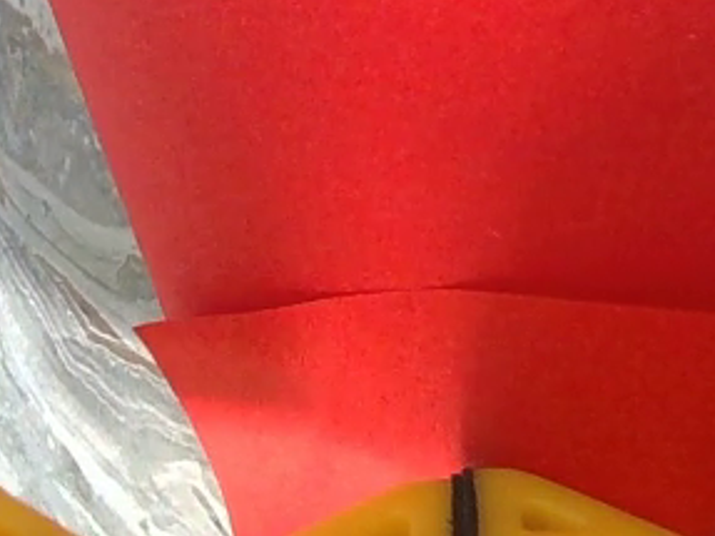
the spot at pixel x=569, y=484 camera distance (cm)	8.7
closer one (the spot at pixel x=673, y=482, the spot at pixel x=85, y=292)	spot at pixel x=673, y=482
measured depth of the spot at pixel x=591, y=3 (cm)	6.8
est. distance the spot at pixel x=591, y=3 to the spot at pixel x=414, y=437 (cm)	5.0
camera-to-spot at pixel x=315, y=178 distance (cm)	9.8
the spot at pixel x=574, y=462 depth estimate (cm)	8.6
